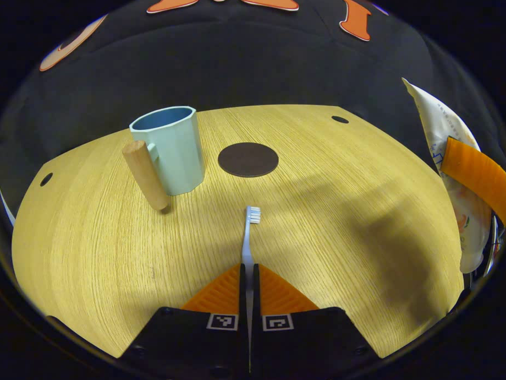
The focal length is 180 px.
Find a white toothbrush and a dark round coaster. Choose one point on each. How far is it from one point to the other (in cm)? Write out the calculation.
White toothbrush: pixel (248, 231), depth ≈ 14.1 cm
Dark round coaster: pixel (248, 159), depth ≈ 21.0 cm
Difference in the image plane ≈ 8.0 cm
Depth difference = 21.0 − 14.1 = 6.9 cm
Straight-line distance = √(difference in the image plane² + depth difference²) = √(8.0² + 6.9²) = 10.6 cm
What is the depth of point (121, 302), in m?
0.090
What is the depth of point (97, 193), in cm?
17.1
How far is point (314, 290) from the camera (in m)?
0.106
